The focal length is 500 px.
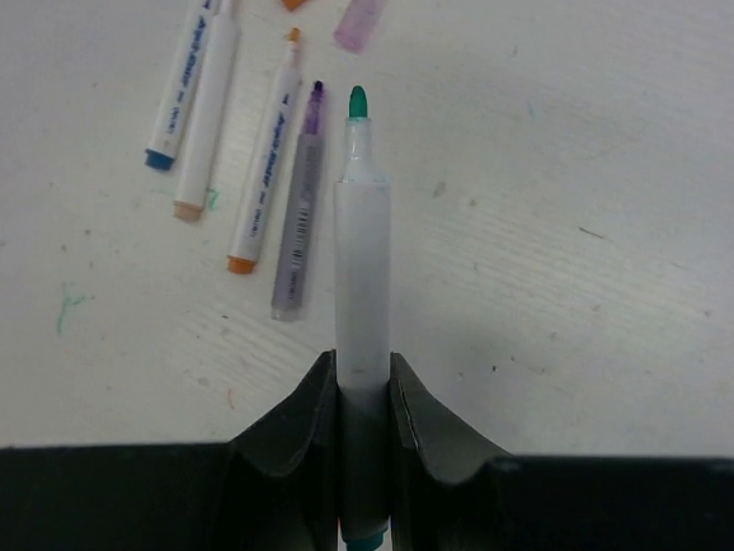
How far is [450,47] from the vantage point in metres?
0.214

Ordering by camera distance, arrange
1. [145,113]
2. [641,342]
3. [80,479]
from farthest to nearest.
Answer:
[145,113], [641,342], [80,479]

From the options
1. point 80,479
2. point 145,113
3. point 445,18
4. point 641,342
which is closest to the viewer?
point 80,479

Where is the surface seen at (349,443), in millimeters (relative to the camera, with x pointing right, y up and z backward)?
(-4, -39, -115)

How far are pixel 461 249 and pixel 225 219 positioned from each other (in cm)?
10.8

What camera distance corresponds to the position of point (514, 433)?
0.650 feet

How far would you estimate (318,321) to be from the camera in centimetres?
21.8

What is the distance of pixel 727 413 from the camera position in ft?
0.603

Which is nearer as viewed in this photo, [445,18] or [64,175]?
[445,18]

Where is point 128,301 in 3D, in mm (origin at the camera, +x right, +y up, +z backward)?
(-113, -12, -237)

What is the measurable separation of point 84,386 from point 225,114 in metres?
0.147

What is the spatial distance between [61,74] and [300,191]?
0.489ft

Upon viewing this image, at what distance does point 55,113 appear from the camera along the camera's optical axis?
0.828 ft

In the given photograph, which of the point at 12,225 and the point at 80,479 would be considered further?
the point at 12,225

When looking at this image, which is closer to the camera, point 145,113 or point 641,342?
point 641,342

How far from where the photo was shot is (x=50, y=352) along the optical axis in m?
0.244

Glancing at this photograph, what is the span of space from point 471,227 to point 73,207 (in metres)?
0.194

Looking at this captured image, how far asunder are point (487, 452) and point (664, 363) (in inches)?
5.77

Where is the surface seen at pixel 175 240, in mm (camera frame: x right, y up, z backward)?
(-90, 16, -234)

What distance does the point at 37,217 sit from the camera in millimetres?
250

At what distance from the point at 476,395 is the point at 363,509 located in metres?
0.096

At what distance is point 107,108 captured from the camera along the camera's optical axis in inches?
9.70

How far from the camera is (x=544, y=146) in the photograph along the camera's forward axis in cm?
20.4
